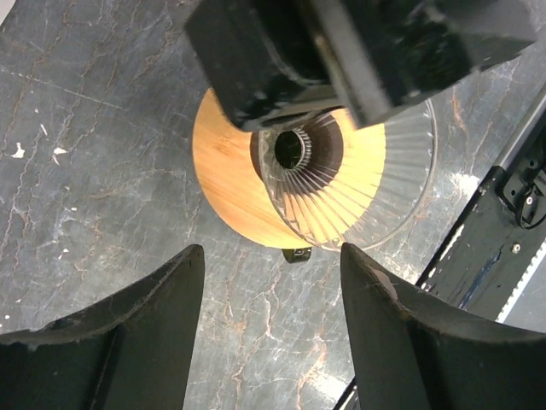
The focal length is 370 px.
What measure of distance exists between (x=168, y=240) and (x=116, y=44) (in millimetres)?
150

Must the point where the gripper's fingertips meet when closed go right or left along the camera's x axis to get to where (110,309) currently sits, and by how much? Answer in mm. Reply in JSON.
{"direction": "left", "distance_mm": 36}

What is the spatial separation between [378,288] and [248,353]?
261 millimetres

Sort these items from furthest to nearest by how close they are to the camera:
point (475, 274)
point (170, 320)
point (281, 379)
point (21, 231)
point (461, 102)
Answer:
point (475, 274) > point (461, 102) > point (281, 379) > point (21, 231) > point (170, 320)

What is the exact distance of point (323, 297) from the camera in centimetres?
34.5

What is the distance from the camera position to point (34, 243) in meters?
0.26

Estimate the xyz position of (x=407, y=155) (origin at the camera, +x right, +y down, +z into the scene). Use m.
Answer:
(0.079, -0.029, 0.216)

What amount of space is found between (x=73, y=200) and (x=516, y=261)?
0.45 metres

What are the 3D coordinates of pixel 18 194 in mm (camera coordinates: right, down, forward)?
(-178, -7, 257)

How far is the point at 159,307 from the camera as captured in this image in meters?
0.09

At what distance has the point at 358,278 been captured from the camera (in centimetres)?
11.5

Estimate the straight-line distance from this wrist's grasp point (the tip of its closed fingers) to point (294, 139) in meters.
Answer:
0.09

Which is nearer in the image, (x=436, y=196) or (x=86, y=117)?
(x=86, y=117)

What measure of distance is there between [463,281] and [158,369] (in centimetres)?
38.9

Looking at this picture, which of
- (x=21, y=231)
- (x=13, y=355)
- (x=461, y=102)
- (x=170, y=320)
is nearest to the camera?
(x=13, y=355)

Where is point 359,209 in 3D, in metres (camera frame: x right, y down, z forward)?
(0.051, 0.003, 0.217)

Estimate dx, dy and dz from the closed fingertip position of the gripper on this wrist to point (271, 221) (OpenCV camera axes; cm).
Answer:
(0.0, -1.0, 5.9)

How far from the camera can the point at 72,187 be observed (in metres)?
0.27

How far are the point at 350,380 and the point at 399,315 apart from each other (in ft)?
1.08

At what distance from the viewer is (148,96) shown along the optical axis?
0.909 ft

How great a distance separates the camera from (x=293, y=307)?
0.34 meters

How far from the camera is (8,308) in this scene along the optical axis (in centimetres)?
26.3

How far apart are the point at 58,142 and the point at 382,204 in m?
0.23

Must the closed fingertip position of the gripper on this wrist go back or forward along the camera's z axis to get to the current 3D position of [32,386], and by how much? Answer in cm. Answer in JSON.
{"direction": "back", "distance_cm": 10.0}

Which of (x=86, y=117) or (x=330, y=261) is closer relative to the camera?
(x=86, y=117)

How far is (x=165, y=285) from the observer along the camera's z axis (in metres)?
0.10

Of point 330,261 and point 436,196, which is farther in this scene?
point 436,196
